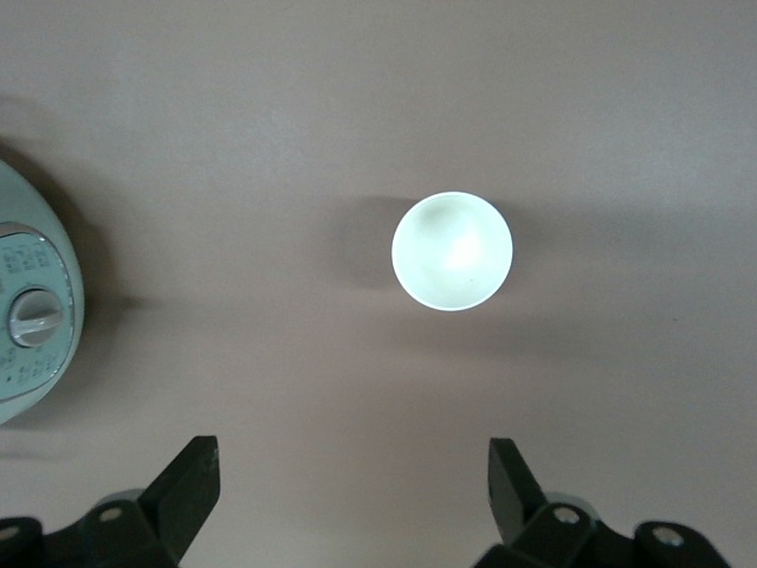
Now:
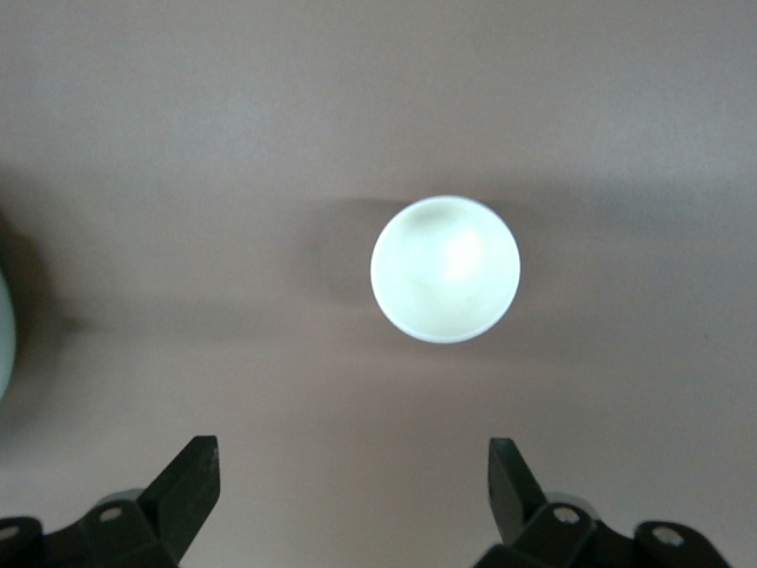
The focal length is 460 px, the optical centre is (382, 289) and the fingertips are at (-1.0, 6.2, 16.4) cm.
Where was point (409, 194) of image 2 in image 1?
[422, 194]
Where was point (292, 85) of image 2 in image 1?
[326, 102]
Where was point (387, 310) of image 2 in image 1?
[405, 285]
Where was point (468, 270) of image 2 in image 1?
[471, 258]
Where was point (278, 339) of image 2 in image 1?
[305, 319]
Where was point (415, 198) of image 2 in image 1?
[427, 195]
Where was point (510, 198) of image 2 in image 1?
[507, 198]
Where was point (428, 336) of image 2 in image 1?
[437, 307]
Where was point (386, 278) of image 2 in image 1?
[403, 263]
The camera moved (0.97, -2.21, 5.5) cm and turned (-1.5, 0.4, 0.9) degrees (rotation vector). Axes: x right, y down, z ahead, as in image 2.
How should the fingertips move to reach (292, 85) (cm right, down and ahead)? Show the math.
Match in image 1: (326, 102)
Lens distortion: small
Corrected for the turn = (326, 102) rotated by (1.5, -0.4, -0.9) degrees = (319, 89)
Parallax in x = 319 - 292 = 27 px
Pixels from centre = 319 - 382 = -63 px
Depth = (focal length × move right - pixels from centre × move ahead) / parallax = (460 × 0.97 - (-63) × 5.5) / 27 = (446.2 - (-346.5)) / 27 = 792.7 / 27 = 29.4 cm
Right of the camera = (x - centre x) × depth / focal length = (292 - 382) × 29.4 / 460 = -5.8 cm
Down from the camera = (y - centre y) × depth / focal length = (85 - 289) × 29.4 / 460 = -13.0 cm
From the fingertips = (right, down, depth) - fingertips = (-5.8, -13.0, 29.4) - (-1.0, 6.2, 16.4) = (-4.8, -19.2, 13.0) cm
Between the fingers? no
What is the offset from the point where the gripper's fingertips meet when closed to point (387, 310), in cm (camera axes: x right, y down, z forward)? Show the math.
Match in image 1: (405, 285)
Lens distortion: small
Corrected for the turn = (405, 285) rotated by (1.5, -0.4, -0.9) degrees = (402, 273)
Parallax in y = 273 - 310 = -37 px
Pixels from centre = 273 - 289 = -16 px
Depth = (focal length × move down - pixels from centre × move ahead) / parallax = (460 × (-2.21) - (-16) × 5.5) / (-37) = (-1016.6 - (-88)) / (-37) = -928.6 / (-37) = 25.1 cm
Right of the camera = (x - centre x) × depth / focal length = (387 - 382) × 25.1 / 460 = 0.3 cm
Down from the camera = (y - centre y) × depth / focal length = (310 - 289) × 25.1 / 460 = 1.1 cm
From the fingertips = (right, down, depth) - fingertips = (0.3, 1.1, 25.1) - (-1.0, 6.2, 16.4) = (1.3, -5.1, 8.7) cm
Between the fingers? no
